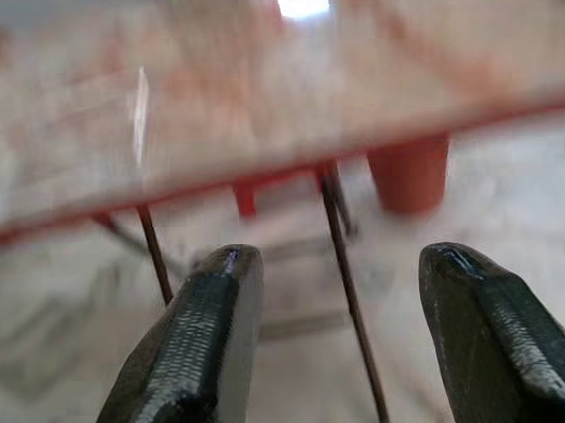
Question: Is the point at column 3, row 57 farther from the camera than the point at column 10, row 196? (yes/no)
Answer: yes

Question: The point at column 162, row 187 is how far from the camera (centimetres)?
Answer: 30.1 cm

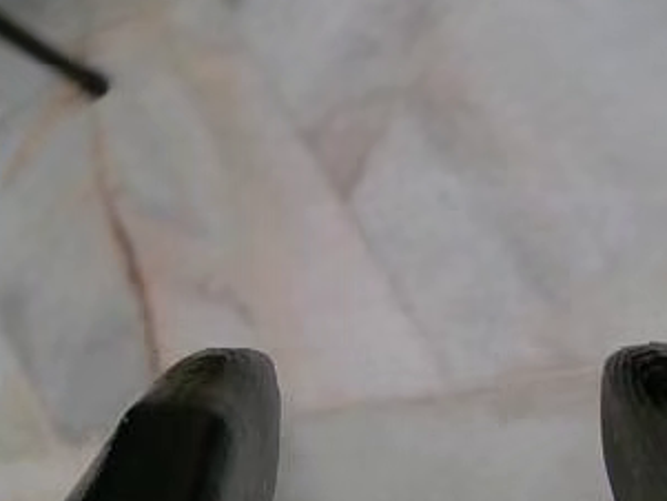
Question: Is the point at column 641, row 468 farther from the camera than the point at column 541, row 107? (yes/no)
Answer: no

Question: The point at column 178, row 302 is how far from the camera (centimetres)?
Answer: 75.2 cm

